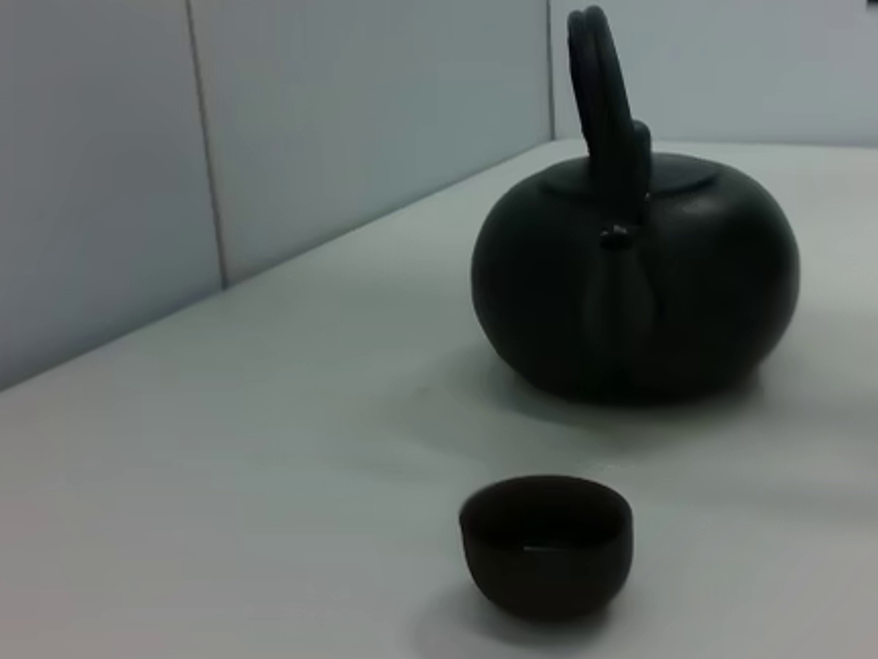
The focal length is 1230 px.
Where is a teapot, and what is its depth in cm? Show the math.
Pixel: (635, 275)
Edge pixels: (495, 347), (699, 159)
Size in pixels = sqrt((699 - 495)^2 + (347 - 159)^2) = 277 px
True size: about 11.2 cm
Distance from the camera = focal length * true size / size in pixels = 1230 * 11.2 / 277 = 49.7 cm
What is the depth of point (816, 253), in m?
0.66
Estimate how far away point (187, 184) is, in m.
0.68
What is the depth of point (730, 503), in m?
0.42
